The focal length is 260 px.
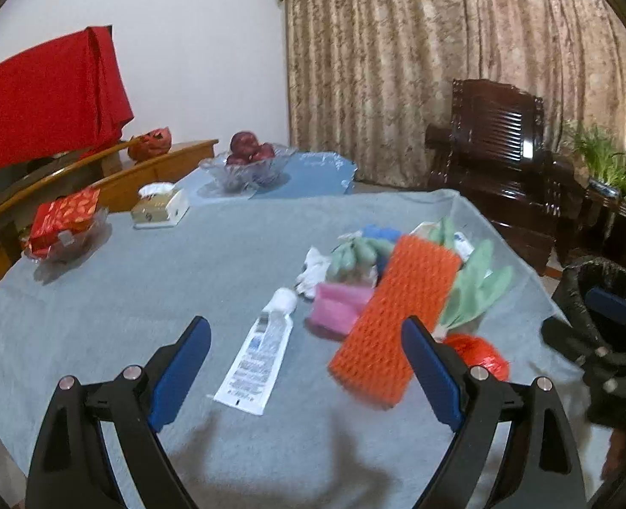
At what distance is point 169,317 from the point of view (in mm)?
275

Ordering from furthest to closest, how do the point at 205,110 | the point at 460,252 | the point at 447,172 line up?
the point at 205,110 → the point at 447,172 → the point at 460,252

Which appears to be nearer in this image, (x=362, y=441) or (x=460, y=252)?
(x=362, y=441)

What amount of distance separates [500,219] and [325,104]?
1.799 m

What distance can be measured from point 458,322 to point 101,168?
136.3 centimetres

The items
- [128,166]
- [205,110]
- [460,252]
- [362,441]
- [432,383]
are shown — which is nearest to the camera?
[432,383]

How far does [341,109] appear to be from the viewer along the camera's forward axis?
81.90 inches

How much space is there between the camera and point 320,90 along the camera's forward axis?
2080 mm

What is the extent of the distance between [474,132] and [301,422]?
1911mm

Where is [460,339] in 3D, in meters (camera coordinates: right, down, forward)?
(0.122, 0.071, 0.185)

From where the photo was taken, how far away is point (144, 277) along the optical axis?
345mm

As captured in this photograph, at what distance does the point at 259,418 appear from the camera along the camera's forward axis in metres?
0.176

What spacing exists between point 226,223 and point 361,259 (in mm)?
319

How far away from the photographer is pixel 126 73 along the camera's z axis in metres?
0.957

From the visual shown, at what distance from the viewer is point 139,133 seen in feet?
3.990

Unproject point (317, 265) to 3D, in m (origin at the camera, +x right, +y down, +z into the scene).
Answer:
(0.006, 0.014, 0.328)

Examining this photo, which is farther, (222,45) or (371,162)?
(371,162)

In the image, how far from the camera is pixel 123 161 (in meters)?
1.064

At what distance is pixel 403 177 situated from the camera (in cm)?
210.6

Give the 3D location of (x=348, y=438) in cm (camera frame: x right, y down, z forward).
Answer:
(2.7, 13.7, 16.0)

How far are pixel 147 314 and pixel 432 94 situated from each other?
2178 mm

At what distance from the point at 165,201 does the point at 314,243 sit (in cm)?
33.4
